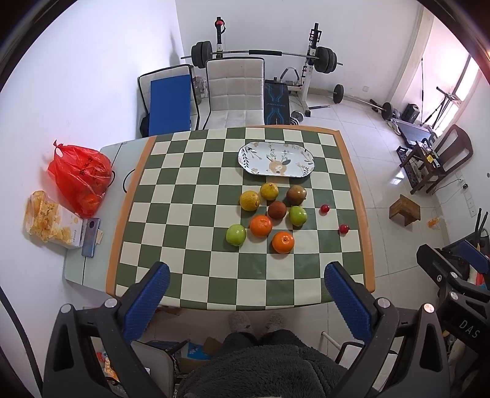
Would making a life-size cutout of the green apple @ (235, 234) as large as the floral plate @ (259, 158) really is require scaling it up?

yes

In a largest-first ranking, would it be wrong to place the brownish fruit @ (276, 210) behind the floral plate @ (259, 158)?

no

